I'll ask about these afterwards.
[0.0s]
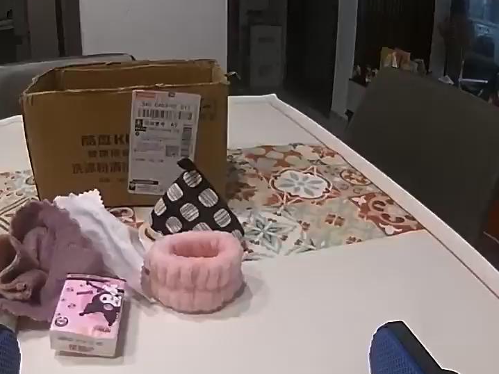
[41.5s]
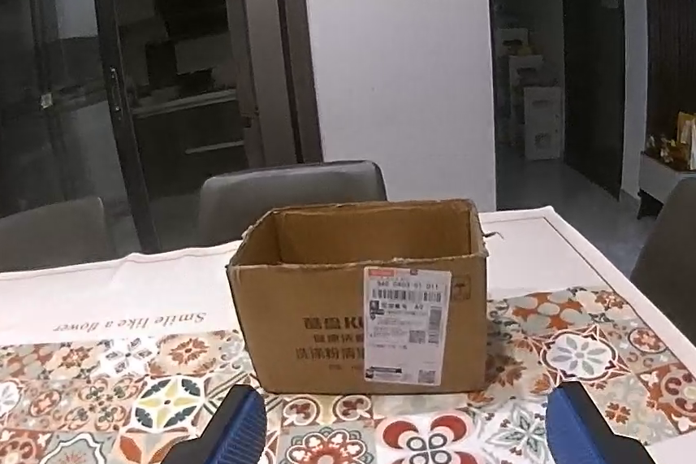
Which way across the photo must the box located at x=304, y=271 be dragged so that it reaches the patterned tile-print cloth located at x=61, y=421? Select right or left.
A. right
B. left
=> B
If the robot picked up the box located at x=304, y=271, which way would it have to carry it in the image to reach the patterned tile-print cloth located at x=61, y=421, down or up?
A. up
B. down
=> B
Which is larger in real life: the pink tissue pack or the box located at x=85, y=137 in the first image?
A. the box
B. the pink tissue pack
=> A
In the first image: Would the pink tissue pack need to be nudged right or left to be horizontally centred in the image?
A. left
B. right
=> B
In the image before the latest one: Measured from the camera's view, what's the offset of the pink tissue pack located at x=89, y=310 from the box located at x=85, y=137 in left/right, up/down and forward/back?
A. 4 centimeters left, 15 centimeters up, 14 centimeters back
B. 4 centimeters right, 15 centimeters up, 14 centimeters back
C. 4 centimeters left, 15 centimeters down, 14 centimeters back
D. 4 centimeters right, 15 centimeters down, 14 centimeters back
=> D
